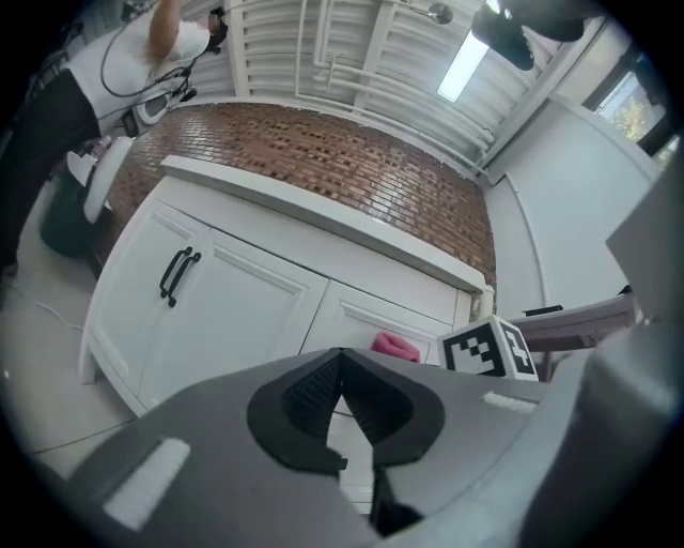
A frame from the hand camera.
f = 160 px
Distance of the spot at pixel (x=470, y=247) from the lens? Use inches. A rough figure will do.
45 inches

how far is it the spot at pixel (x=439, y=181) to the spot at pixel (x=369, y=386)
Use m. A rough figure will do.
1.88 meters

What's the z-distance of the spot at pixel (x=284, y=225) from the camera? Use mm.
324 millimeters

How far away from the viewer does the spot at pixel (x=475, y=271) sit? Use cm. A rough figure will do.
32 centimeters

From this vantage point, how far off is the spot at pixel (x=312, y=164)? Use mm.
1111 millimeters

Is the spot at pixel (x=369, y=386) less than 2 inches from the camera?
no

